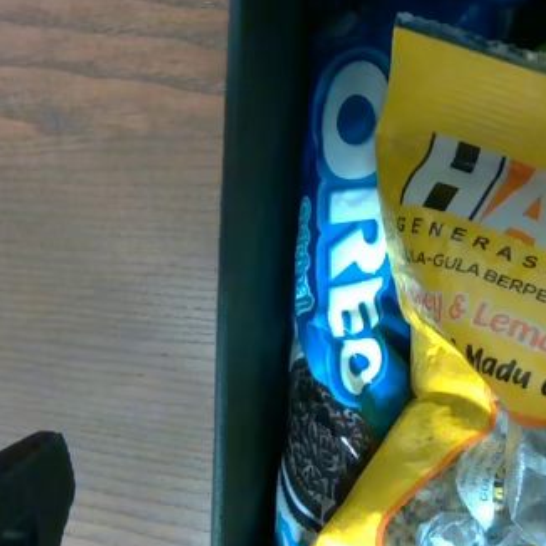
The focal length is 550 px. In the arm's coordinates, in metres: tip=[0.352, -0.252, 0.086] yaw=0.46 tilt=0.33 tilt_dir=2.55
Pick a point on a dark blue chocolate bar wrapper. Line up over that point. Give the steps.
Dark blue chocolate bar wrapper: at (350, 394)
Spot straight below the gripper: (336, 378)
Error right in the picture ≈ 0.004 m
Error up in the picture ≈ -0.004 m
Picture right, in the arm's axes = (cos(yaw), sin(yaw)) = (cos(0.46), sin(0.46)) = (0.896, 0.444)
Picture up, in the arm's axes = (-sin(yaw), cos(yaw)) = (-0.444, 0.896)
Move = error right × picture right + error up × picture up = 0.004 × (0.896, 0.444) + (-0.004) × (-0.444, 0.896) = (0.005, -0.002) m
Target = tip + move = (0.352, -0.252) + (0.005, -0.002) = (0.357, -0.254) m
Distance to move = √(0.005² + (-0.002)²) = 0.005 m
Lined up already (within 0.02 m)? 0.005 < 0.02, so yes
